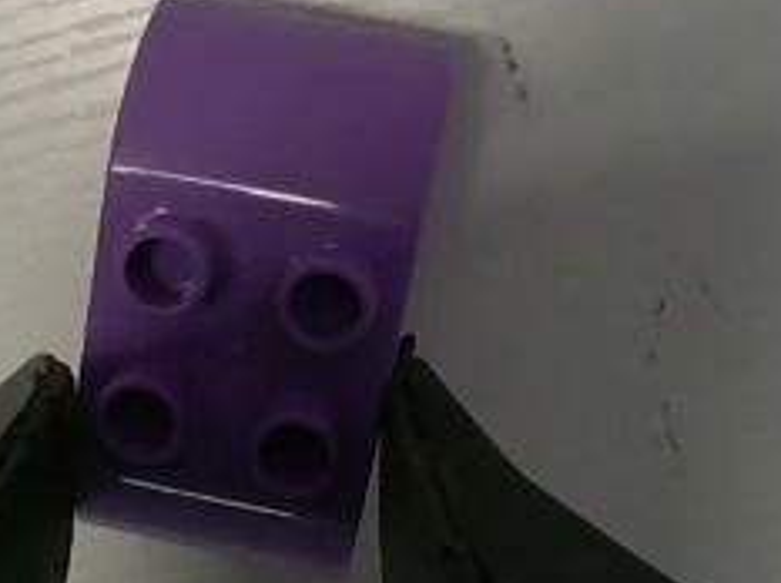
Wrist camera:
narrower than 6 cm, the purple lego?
Yep

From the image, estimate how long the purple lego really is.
6 cm.

